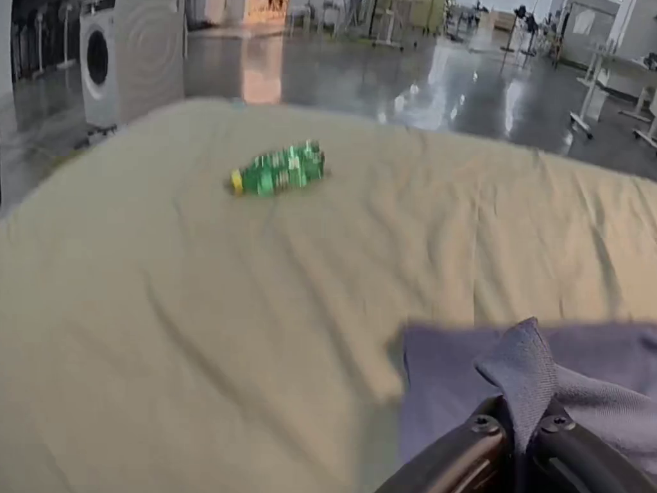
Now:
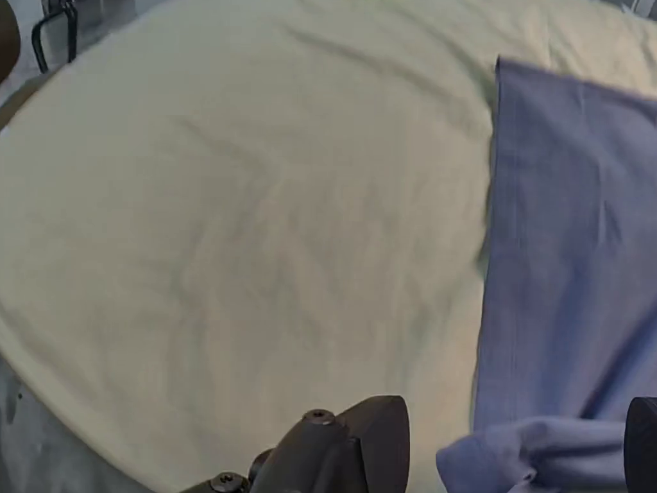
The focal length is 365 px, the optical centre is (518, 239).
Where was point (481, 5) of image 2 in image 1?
[392, 211]
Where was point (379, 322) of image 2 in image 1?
out of view
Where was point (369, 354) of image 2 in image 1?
out of view
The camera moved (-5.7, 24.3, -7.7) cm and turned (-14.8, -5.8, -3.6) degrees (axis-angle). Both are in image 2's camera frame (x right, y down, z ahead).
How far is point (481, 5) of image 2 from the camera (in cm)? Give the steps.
Match in image 1: (392, 211)
Lens distortion: too large to triangulate
Depth ≈ 57.1 cm
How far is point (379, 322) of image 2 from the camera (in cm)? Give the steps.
Match in image 1: out of view, so can't triangulate
Depth ≈ 18.4 cm
